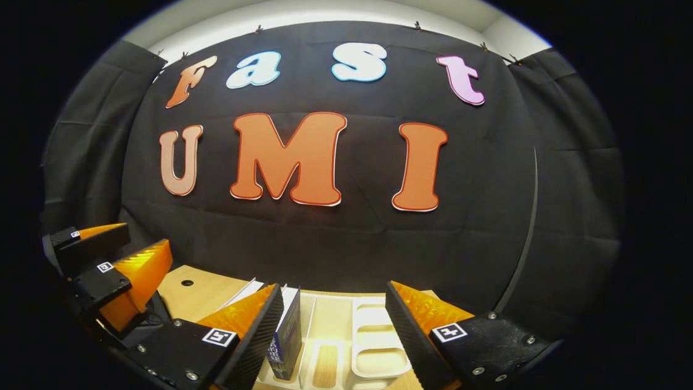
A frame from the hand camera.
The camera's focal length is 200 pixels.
Q1. Tell me which of the blue book located at (288, 336) and pixel (296, 80) is more distant from the lens.
A1. pixel (296, 80)

Q2. What distance is pixel (435, 139) from the camera at, in cm? No need to be exact. Spell it out.
A2. fifty-four centimetres

Q3. Give me the depth of pixel (489, 219). Answer in cm. No need to be exact. Spell it out.
A3. fifty-eight centimetres

Q4. Tell me if pixel (237, 126) is beyond 73 centimetres from the camera. Answer yes or no.
A4. no

